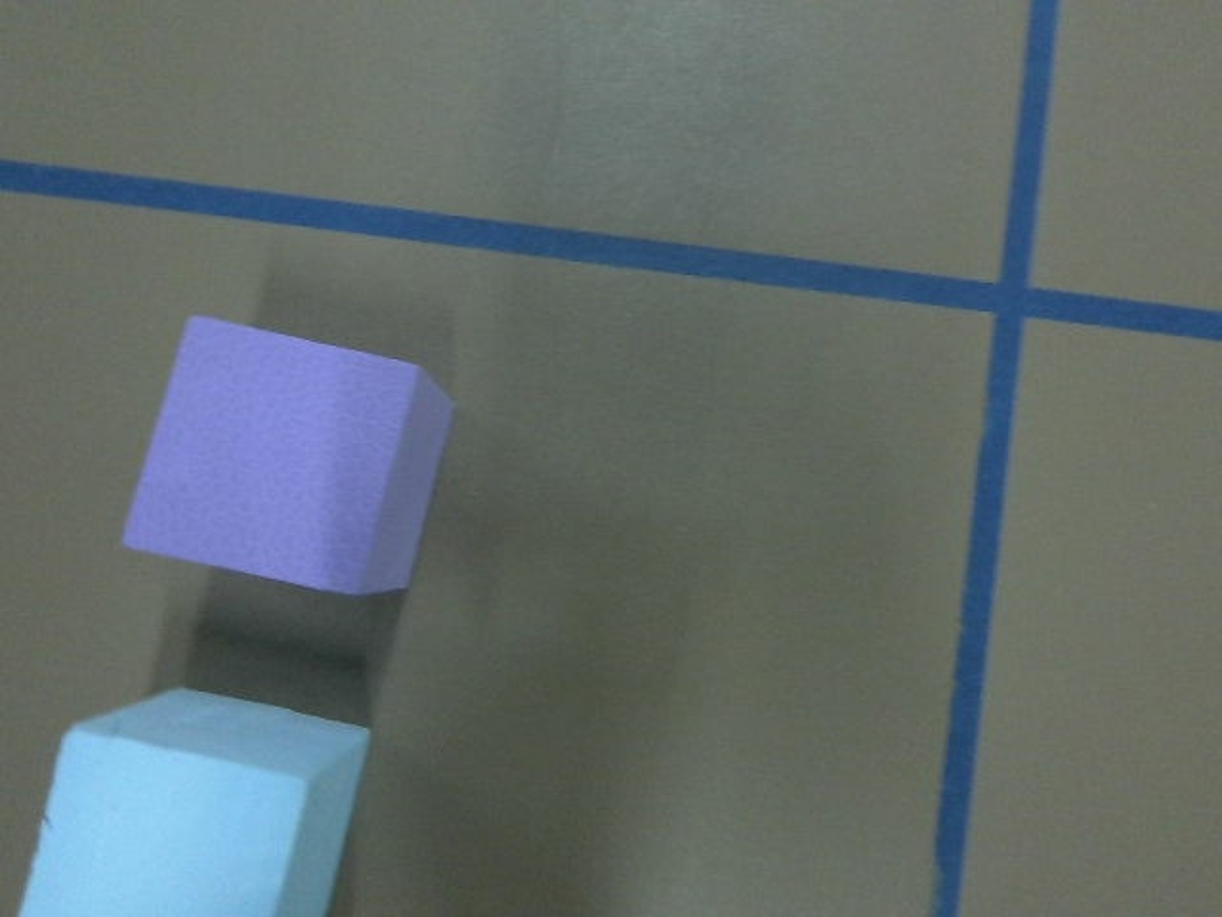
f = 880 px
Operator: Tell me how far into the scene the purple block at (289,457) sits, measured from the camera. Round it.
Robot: Roughly 22 centimetres
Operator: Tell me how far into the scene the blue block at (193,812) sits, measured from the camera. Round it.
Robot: Roughly 21 centimetres
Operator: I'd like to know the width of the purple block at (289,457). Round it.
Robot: Roughly 7 centimetres
